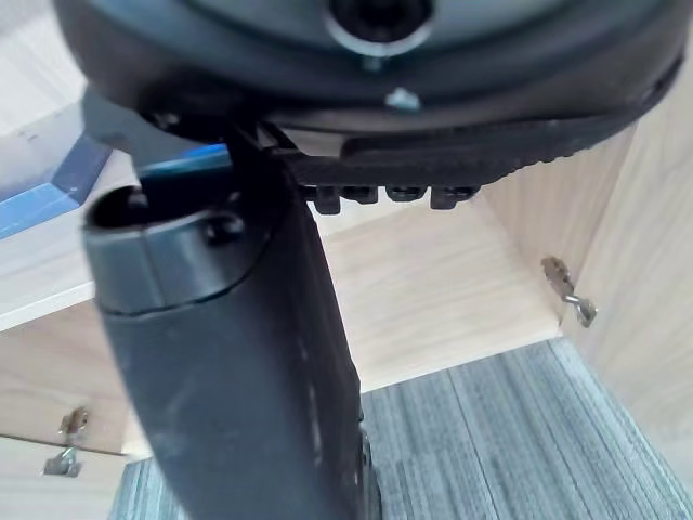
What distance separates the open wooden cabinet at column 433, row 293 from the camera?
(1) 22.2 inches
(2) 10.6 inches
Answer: 1
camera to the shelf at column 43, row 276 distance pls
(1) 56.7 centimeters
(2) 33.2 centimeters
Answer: 2
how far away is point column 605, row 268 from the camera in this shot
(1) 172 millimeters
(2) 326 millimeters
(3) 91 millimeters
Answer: 2
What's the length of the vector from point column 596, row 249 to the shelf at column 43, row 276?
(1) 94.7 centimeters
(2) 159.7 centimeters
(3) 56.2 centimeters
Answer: 3
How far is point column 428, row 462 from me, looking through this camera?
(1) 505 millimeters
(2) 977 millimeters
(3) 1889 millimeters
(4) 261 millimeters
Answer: 1
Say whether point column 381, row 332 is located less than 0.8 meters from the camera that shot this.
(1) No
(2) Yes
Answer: 2
